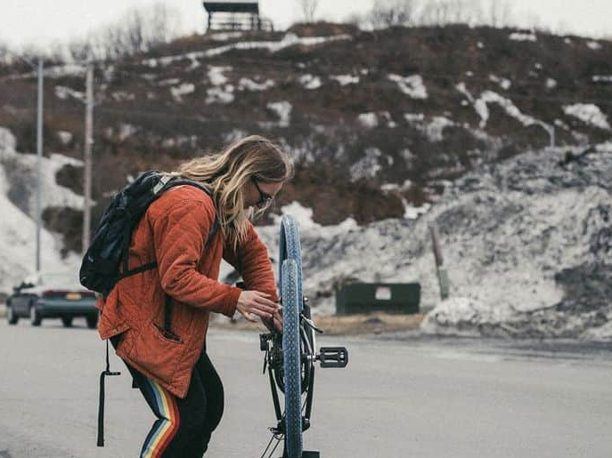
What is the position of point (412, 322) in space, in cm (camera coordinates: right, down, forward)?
(215, 189, 2594)

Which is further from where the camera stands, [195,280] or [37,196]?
[37,196]

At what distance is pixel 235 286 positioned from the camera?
18.6 ft

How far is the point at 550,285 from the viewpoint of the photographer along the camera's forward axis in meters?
24.9

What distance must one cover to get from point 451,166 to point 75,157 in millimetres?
23792

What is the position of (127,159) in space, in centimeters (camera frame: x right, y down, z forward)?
(-944, -368, 6771)

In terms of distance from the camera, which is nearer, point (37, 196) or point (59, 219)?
point (37, 196)

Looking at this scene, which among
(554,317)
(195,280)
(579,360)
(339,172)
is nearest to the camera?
(195,280)

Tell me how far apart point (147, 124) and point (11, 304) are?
4753cm

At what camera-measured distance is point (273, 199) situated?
582 cm

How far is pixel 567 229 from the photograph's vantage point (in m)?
27.0

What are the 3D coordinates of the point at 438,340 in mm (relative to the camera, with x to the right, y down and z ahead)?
(2404, 2018, 23211)

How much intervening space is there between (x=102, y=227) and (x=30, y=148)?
62947 mm

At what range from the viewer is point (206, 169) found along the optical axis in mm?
5662

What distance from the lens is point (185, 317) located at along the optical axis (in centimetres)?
551

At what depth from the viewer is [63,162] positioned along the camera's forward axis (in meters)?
64.8

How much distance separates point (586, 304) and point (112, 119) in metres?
56.5

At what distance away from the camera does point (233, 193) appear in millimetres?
5585

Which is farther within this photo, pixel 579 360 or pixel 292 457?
pixel 579 360

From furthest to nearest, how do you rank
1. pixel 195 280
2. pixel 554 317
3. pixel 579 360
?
pixel 554 317, pixel 579 360, pixel 195 280

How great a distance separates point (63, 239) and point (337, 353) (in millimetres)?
53671

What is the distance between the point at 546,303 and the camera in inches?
959

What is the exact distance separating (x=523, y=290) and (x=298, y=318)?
65.0 feet
